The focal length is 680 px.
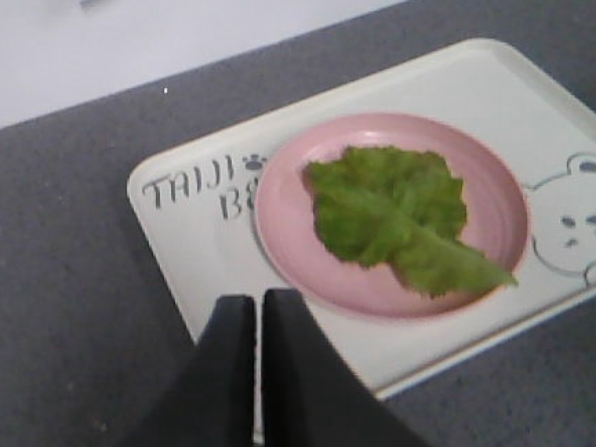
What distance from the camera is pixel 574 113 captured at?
0.590 meters

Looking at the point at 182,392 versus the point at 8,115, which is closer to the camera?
the point at 182,392

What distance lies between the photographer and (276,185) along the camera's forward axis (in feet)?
1.727

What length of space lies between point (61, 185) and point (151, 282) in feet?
0.437

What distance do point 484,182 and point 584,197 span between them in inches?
2.97

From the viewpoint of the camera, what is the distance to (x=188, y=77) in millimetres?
642

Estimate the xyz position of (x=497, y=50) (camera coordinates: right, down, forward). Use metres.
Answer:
(0.186, -0.163, 0.641)

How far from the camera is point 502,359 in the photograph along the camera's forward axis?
18.06 inches

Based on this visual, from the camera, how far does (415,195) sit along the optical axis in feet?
1.664

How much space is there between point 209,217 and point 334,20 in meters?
0.278

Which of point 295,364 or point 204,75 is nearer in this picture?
point 295,364

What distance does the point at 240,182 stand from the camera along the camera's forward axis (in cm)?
55.2

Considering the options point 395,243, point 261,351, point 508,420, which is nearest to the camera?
point 261,351

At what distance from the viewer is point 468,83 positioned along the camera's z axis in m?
0.621

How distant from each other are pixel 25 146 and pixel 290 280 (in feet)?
0.935

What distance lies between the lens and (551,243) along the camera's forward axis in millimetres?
512

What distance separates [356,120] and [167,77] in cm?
20.2

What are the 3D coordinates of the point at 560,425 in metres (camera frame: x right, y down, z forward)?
(0.157, 0.120, 0.435)

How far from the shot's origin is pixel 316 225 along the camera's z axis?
513mm

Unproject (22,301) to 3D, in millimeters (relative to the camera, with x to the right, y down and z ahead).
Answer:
(-200, 57, 492)

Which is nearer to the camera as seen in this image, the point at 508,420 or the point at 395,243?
the point at 508,420

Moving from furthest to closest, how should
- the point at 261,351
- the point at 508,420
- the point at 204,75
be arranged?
the point at 204,75, the point at 508,420, the point at 261,351
